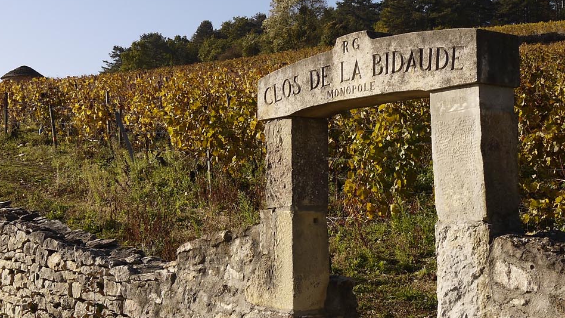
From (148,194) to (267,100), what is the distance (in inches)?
263

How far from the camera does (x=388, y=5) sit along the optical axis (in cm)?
4735

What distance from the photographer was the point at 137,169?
41.5 ft

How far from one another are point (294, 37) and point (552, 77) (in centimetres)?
3478

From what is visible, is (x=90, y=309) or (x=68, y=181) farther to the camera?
(x=68, y=181)

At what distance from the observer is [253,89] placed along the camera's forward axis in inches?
463

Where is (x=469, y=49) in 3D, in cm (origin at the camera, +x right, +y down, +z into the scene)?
(87, -51, 332)

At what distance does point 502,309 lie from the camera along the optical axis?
10.7 ft

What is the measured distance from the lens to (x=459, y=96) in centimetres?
342

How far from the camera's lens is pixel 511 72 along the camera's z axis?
3405 millimetres

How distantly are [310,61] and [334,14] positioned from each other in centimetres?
5098

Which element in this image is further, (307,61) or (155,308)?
(155,308)

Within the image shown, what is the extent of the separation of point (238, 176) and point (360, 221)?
2774 millimetres

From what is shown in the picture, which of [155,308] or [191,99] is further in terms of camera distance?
[191,99]

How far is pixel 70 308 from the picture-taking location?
6929 mm

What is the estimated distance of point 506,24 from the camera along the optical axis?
4841cm

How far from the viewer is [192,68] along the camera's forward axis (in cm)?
3150

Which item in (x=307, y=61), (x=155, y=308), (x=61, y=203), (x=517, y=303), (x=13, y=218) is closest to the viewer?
(x=517, y=303)

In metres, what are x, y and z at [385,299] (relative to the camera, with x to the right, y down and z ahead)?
(0.94, 1.27, 6.64)

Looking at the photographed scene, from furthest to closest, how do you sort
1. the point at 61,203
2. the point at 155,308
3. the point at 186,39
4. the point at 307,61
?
the point at 186,39
the point at 61,203
the point at 155,308
the point at 307,61

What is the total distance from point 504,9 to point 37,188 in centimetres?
4743

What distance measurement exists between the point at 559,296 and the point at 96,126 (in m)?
13.2

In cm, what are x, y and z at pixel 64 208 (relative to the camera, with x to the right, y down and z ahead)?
(-310, 70, 1059)
